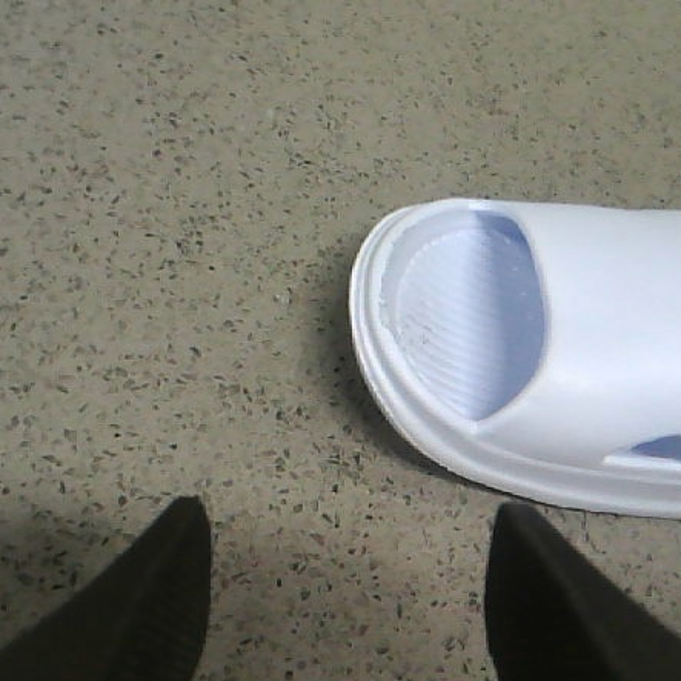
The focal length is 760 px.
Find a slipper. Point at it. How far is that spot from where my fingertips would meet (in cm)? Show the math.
Where the fingertips would meet: pixel (354, 554), depth: about 11.6 cm
Slipper: pixel (635, 362), depth: about 19.7 cm
Ahead = object depth - fingertip depth = 19.7 - 11.6 = 8.1 cm
Right of the fingertips: about 7.2 cm
Down from the fingertips: about -2.7 cm
Total distance = sqrt(ahead^2 + right^2 + down^2) = sqrt(8.1^2 + 7.2^2 + (-2.7)^2) = 11.2 cm
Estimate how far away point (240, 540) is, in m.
0.19
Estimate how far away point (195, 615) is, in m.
0.10
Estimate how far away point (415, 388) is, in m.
0.19
